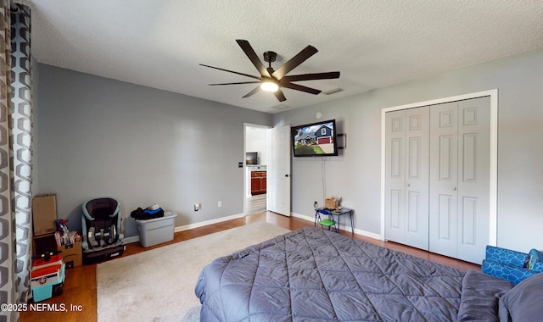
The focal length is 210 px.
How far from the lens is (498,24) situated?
75.2 inches

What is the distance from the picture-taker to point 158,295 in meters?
2.08

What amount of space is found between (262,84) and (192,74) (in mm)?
1346

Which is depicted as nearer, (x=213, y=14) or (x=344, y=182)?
(x=213, y=14)

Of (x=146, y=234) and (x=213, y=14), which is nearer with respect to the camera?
(x=213, y=14)

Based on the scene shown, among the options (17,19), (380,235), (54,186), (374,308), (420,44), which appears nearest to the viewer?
(374,308)

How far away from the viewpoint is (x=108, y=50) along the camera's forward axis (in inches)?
94.3

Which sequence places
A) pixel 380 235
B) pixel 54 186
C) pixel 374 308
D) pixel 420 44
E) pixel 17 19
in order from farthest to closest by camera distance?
1. pixel 380 235
2. pixel 54 186
3. pixel 420 44
4. pixel 17 19
5. pixel 374 308

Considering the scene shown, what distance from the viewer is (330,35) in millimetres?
2098

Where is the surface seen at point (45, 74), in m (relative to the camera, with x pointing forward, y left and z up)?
(2.73, 2.91, 1.11)

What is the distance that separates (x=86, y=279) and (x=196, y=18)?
2.96 metres

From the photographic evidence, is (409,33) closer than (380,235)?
Yes

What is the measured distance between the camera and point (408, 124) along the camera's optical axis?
10.7 ft

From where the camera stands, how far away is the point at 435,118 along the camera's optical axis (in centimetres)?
301

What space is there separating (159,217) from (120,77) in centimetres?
220

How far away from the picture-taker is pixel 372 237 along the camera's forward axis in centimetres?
366

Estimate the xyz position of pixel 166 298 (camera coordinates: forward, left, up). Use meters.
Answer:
(2.02, 1.00, -1.31)

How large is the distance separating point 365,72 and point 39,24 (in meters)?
3.58

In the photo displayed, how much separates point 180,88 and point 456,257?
4838mm

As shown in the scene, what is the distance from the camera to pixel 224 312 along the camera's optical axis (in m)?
1.23

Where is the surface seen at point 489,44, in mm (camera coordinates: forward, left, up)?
(2230, -2290, 1223)

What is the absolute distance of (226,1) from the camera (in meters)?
1.68

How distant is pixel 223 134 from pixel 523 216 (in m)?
4.58
